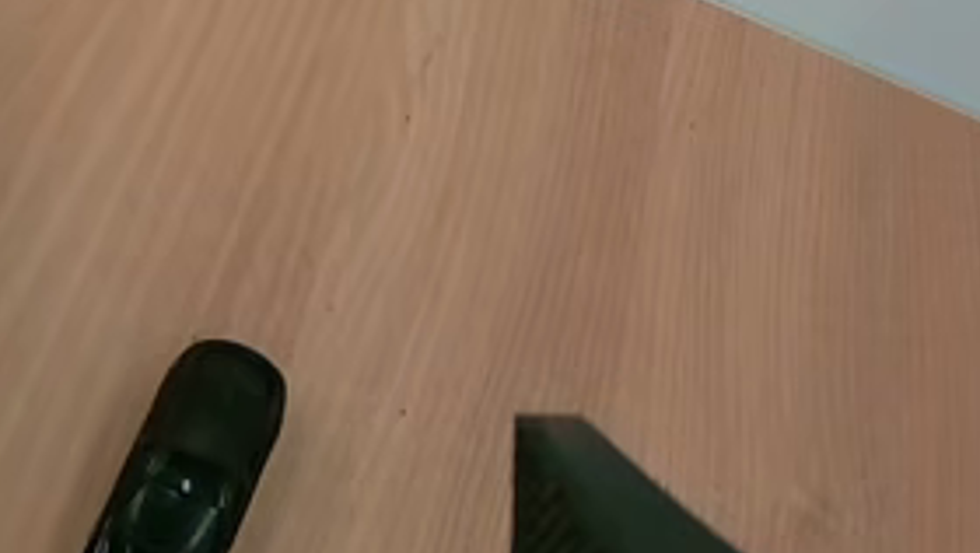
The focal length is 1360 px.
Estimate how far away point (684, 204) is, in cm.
39.4
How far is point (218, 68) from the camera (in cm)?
37.0
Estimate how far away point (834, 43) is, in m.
0.45
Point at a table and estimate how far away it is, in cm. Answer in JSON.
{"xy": [701, 302], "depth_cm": 37.6}
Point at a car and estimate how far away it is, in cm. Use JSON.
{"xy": [180, 547], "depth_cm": 27.4}
